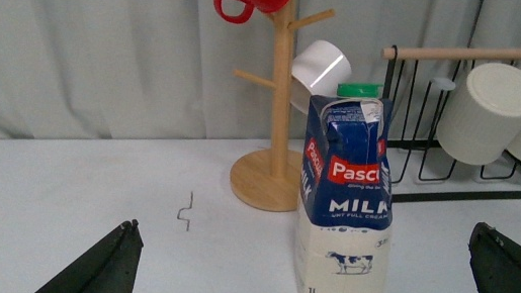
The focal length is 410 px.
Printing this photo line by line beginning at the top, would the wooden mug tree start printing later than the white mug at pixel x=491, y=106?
Yes.
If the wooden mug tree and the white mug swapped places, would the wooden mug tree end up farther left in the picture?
No.
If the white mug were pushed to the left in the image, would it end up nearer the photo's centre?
Yes.
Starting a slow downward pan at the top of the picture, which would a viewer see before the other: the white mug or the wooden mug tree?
The white mug.
